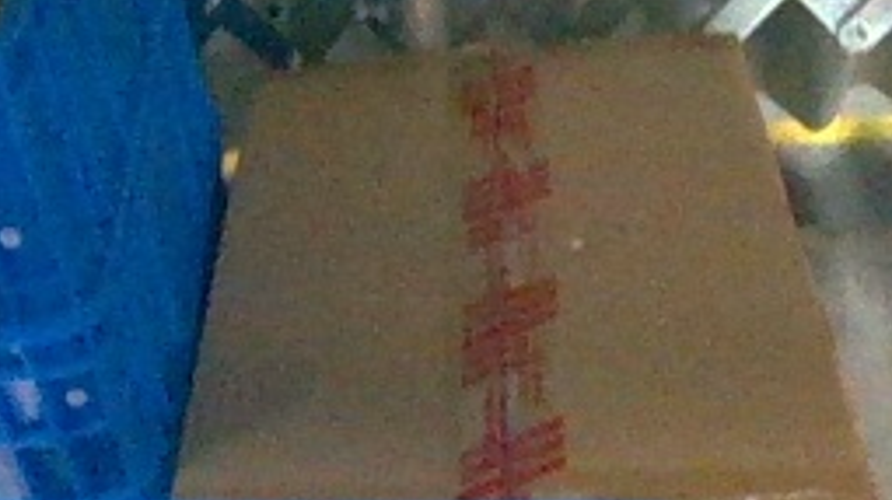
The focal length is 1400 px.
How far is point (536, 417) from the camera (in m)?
0.788
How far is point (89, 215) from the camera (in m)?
0.707
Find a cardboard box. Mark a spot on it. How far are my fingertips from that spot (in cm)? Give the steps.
Where the fingertips would meet: pixel (455, 467), depth ≈ 10.1 cm
Cardboard box: pixel (512, 277), depth ≈ 88.4 cm
Forward = object depth − fingertip depth = 88.4 − 10.1 = 78.3 cm
Right of the fingertips ≈ 10.5 cm
Down from the fingertips ≈ 5.7 cm
Straight-line distance = √(forward² + right² + down²) = √(78.3² + 10.5² + 5.7²) = 79.2 cm
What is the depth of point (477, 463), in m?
0.768
